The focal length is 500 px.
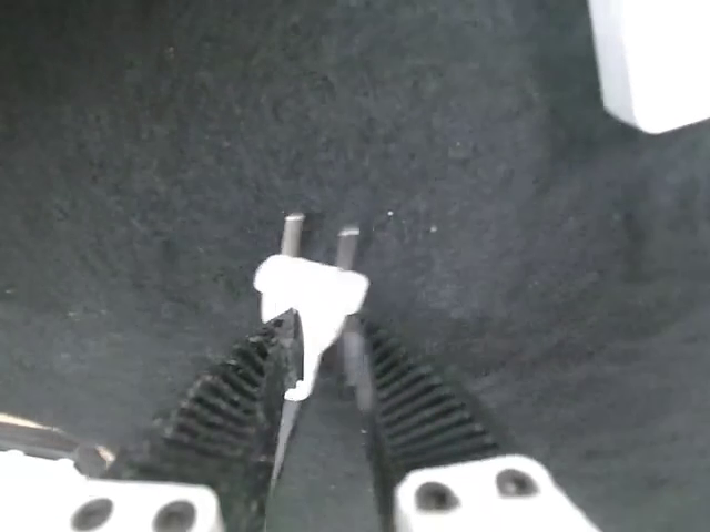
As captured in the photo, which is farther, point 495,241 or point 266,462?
point 495,241

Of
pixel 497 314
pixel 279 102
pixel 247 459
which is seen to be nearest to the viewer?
pixel 247 459

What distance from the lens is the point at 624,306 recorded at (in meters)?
0.126

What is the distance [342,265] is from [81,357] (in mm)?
77

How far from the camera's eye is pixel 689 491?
0.156 metres

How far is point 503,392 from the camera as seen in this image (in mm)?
140

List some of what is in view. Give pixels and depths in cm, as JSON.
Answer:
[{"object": "black cloth desk", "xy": [133, 134], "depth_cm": 11.0}, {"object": "small white two-prong plug", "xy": [311, 290], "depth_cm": 12.1}]

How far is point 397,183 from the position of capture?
11.3cm

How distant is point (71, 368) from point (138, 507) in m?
0.084

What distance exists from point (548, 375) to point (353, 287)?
6.0 cm

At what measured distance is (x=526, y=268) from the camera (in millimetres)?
122

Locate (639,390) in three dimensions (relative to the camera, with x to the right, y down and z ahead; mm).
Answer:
(79, 36, 138)

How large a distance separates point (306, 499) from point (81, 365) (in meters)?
0.080

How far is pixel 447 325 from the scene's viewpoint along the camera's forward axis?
130 millimetres

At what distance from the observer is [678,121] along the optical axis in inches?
3.52

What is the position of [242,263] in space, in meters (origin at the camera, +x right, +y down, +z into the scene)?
(-0.026, 0.001, 0.124)

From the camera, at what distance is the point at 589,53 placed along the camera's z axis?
0.100m

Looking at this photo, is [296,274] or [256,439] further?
[296,274]
